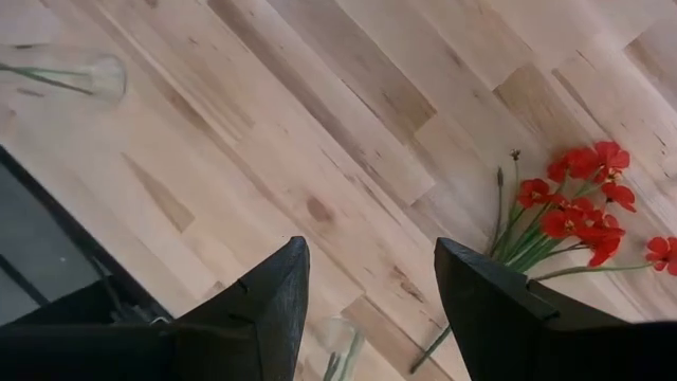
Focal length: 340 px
finger alignment to the green stem @ [582, 269] (m; use signs: + is left and up): (-0.205, -0.120)
camera depth of the green stem @ [582, 269] (m): 0.309
